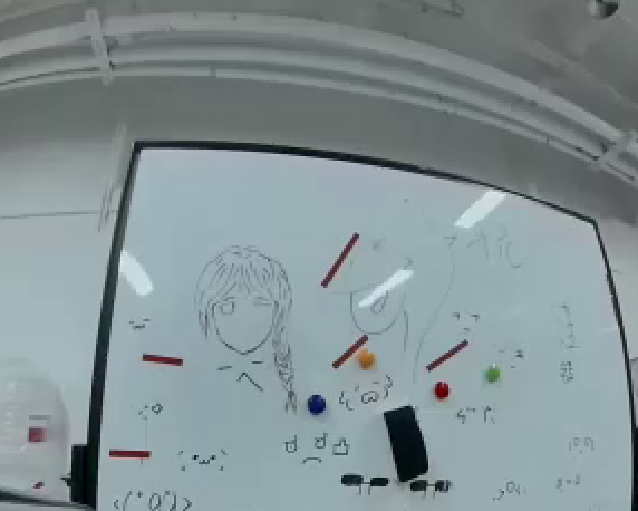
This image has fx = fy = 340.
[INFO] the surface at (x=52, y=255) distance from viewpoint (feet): 4
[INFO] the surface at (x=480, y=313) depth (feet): 2
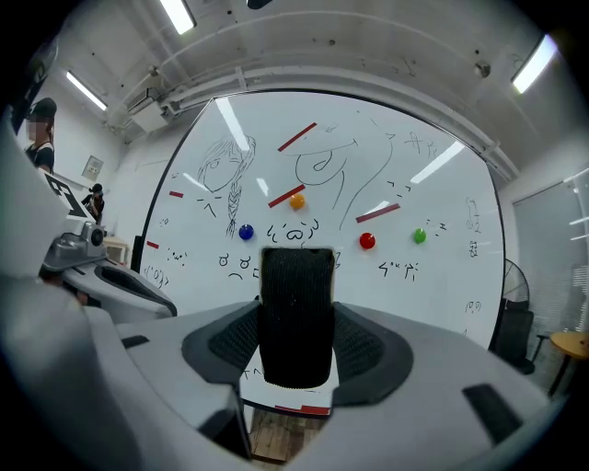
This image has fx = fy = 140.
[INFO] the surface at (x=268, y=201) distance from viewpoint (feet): 1
